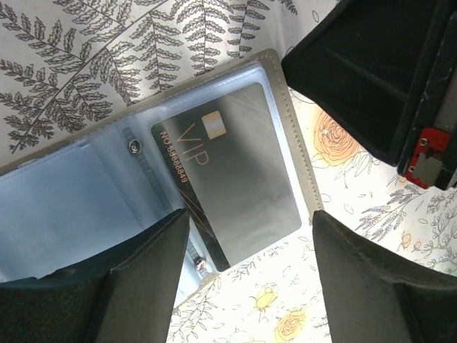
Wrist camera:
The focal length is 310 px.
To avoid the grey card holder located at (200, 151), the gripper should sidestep right.
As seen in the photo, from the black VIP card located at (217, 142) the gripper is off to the right.
